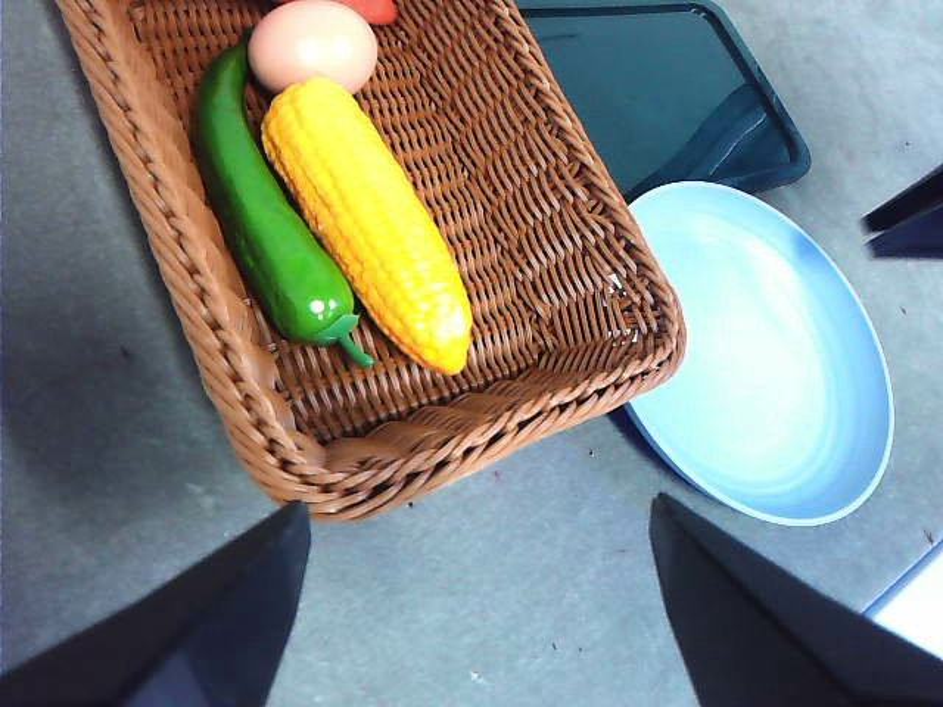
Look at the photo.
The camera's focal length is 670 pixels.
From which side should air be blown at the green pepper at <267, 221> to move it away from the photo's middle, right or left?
right
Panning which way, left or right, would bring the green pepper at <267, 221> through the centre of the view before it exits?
left
